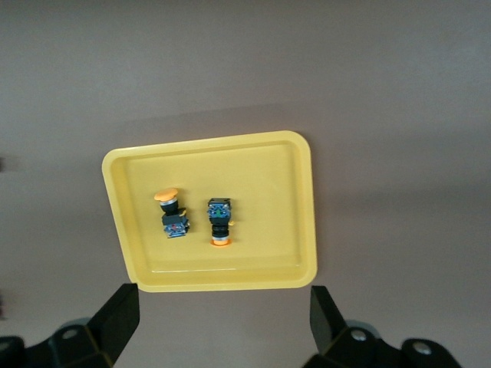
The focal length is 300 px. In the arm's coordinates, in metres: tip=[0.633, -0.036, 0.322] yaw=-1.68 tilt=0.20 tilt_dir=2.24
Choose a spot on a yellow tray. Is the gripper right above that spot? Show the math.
Yellow tray: pixel (261, 170)
Going straight down, the gripper lands at: (267, 171)
Offset right in the picture ≈ -0.008 m
Offset up in the picture ≈ 0.001 m
Picture right, in the arm's axes = (cos(yaw), sin(yaw)) = (cos(-1.68), sin(-1.68)) = (-0.109, -0.994)
Picture up, in the arm's axes = (-sin(yaw), cos(yaw)) = (0.994, -0.109)
Move = offset right × picture right + offset up × picture up = -0.008 × (-0.109, -0.994) + 0.001 × (0.994, -0.109) = (0.002, 0.008) m
Goal = tip + move = (0.633, -0.036) + (0.002, 0.008) = (0.635, -0.028) m
Distance to move = √(0.002² + 0.008²) = 0.008 m
Lined up (within 0.02 m)? 0.008 < 0.02, so yes
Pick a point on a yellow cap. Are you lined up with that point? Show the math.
Yellow cap: pixel (166, 195)
Going straight down, the gripper lands at: (267, 171)
Offset right in the picture ≈ -0.159 m
Offset up in the picture ≈ -0.035 m
Picture right, in the arm's axes = (cos(yaw), sin(yaw)) = (cos(-1.68), sin(-1.68)) = (-0.109, -0.994)
Picture up, in the arm's axes = (-sin(yaw), cos(yaw)) = (0.994, -0.109)
Move = offset right × picture right + offset up × picture up = -0.159 × (-0.109, -0.994) + (-0.035) × (0.994, -0.109) = (-0.017, 0.162) m
Goal = tip + move = (0.633, -0.036) + (-0.017, 0.162) = (0.616, 0.126) m
Distance to move = √((-0.017)² + 0.162²) = 0.163 m
Lined up (within 0.02 m)? 0.163 ≥ 0.02, so no
